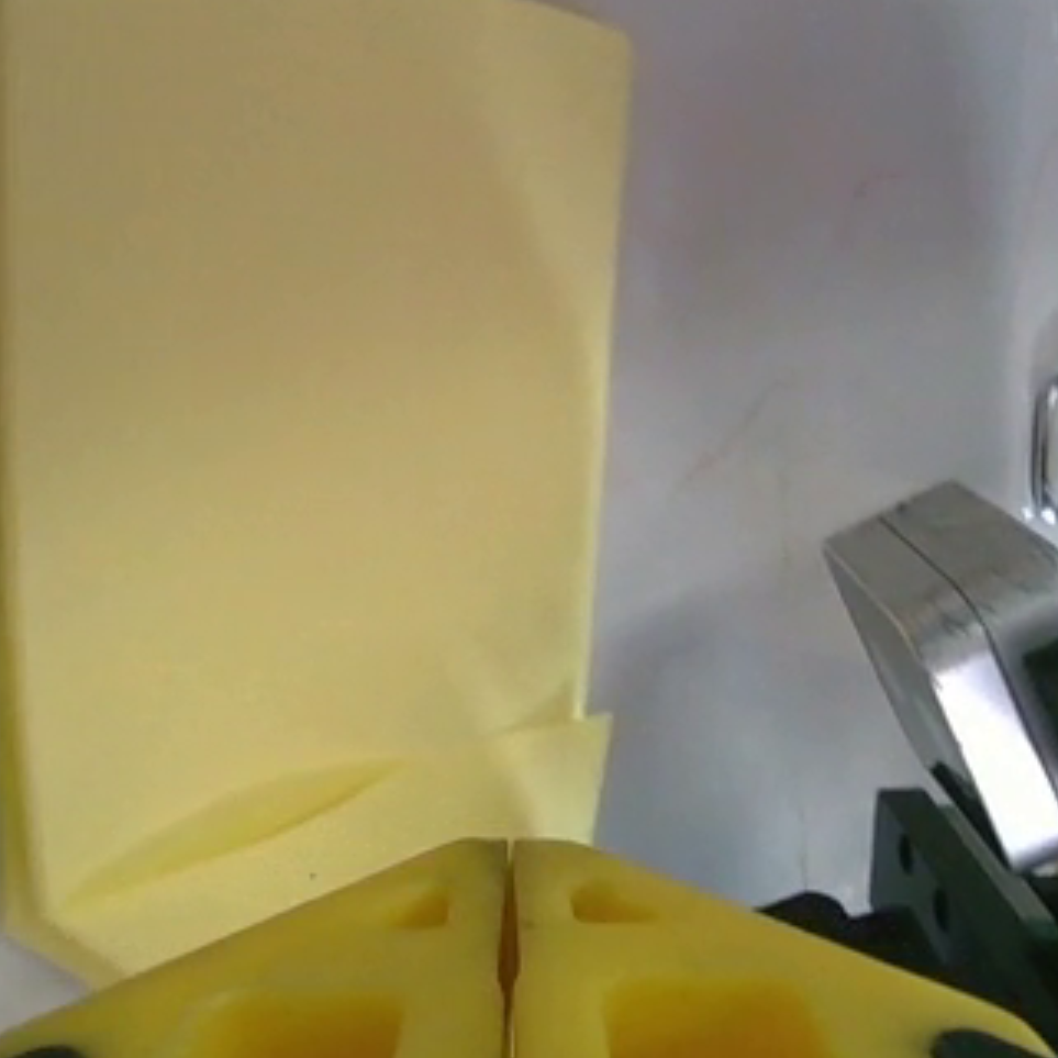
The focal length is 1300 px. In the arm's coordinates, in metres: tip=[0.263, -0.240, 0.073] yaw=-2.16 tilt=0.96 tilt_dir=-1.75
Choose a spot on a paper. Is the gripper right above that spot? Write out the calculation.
Paper: pixel (291, 393)
Going straight down, the gripper lands at: (46, 737)
Error right in the image: about 0.033 m
Error up in the image: about 0.032 m
Image right, in the arm's axes = (cos(yaw), sin(yaw)) = (cos(-2.16), sin(-2.16)) = (-0.556, -0.831)
Image up, in the arm's axes = (-sin(yaw), cos(yaw)) = (0.831, -0.556)
Move = error right * image right + error up * image up = 0.033 * (-0.556, -0.831) + 0.032 * (0.831, -0.556) = (0.008, -0.045) m
Goal = tip + move = (0.263, -0.240) + (0.008, -0.045) = (0.271, -0.285) m
Distance to move = sqrt(0.008^2 + (-0.045)^2) = 0.046 m
Lined up (within 0.02 m)? 0.046 >= 0.02, so no
